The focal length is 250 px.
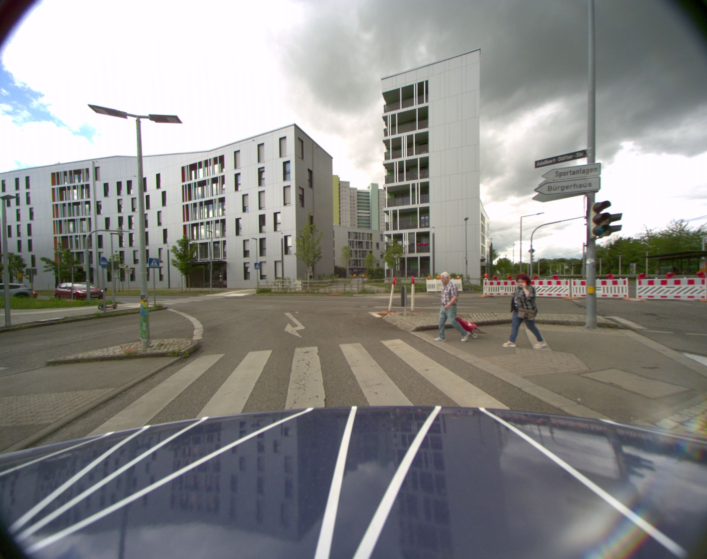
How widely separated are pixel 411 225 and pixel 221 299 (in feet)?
73.4

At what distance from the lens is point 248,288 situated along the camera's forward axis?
30.2 meters

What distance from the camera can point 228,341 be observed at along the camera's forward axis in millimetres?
7054

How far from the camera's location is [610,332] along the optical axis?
20.8 feet

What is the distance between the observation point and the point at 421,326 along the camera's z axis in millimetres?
7728

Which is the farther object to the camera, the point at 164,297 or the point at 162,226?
the point at 162,226

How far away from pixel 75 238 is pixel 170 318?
5087cm

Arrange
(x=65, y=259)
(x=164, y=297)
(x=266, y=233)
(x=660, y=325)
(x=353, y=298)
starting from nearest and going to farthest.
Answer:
(x=660, y=325) → (x=353, y=298) → (x=164, y=297) → (x=266, y=233) → (x=65, y=259)

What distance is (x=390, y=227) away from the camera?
29669 mm

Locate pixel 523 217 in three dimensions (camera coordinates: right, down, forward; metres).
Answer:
(19.69, -7.52, 28.94)

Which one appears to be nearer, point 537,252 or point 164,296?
point 537,252

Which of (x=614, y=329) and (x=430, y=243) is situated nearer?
(x=614, y=329)

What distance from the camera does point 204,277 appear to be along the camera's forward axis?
34.7 m

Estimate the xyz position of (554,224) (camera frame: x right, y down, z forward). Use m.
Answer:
(17.14, -4.97, 21.34)

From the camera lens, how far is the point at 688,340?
5.89m

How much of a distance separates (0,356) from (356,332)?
9287 mm

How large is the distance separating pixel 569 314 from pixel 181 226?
4326cm

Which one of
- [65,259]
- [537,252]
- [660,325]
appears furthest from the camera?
[65,259]

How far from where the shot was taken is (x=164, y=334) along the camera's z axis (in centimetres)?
830

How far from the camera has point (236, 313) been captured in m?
12.6

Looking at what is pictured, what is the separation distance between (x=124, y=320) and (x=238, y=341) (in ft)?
28.9

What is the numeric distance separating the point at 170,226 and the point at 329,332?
40473 mm

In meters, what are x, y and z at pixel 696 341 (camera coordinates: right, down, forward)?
(7.97, 1.39, 5.79)
